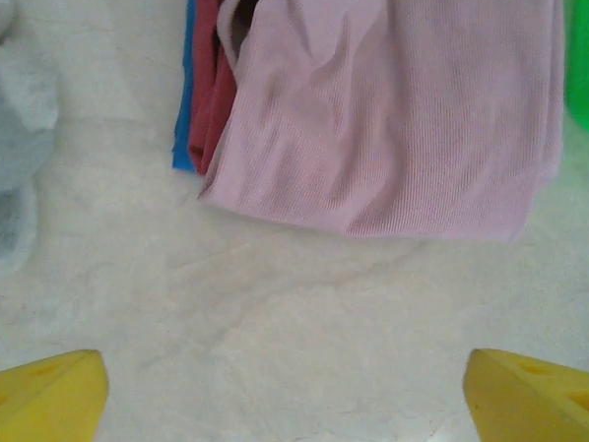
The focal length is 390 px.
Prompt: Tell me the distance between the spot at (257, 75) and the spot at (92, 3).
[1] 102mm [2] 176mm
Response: 2

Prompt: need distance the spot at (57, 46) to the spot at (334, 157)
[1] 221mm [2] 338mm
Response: 1

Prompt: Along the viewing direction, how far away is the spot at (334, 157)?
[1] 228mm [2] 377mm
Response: 1

